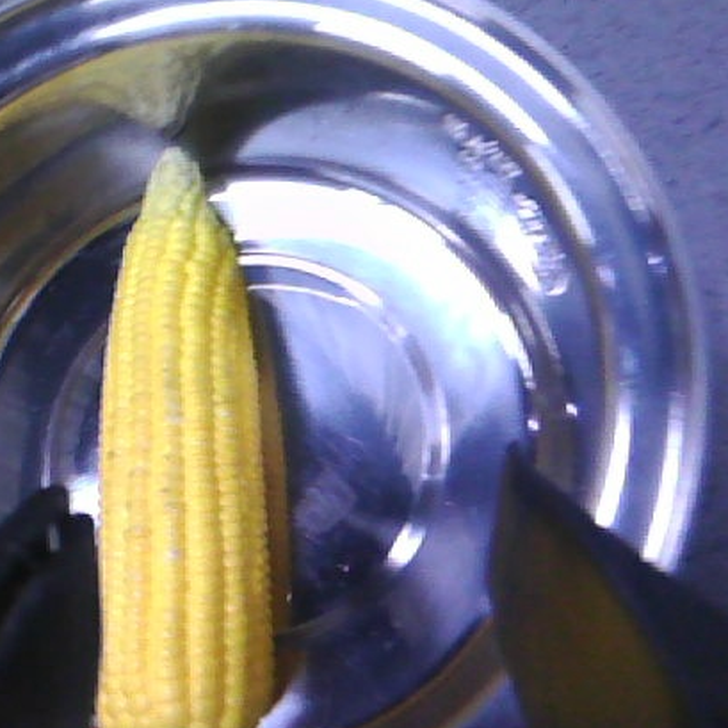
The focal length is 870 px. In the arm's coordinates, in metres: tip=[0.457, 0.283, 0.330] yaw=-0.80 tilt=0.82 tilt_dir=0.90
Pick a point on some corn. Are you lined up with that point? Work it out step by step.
Corn: pixel (184, 554)
Where the gripper would land if lowered vertically: (366, 641)
Error right in the picture ≈ -0.043 m
Error up in the picture ≈ 0.019 m
Picture right, in the arm's axes = (cos(yaw), sin(yaw)) = (cos(-0.80), sin(-0.80)) = (0.697, -0.717)
Picture up, in the arm's axes = (-sin(yaw), cos(yaw)) = (0.717, 0.697)
Move = error right × picture right + error up × picture up = -0.043 × (0.697, -0.717) + 0.019 × (0.717, 0.697) = (-0.016, 0.044) m
New position = tip + move = (0.457, 0.283) + (-0.016, 0.044) = (0.441, 0.327) m
Distance to move = √((-0.016)² + 0.044²) = 0.047 m
Lined up (within 0.02 m)? 0.047 ≥ 0.02, so no
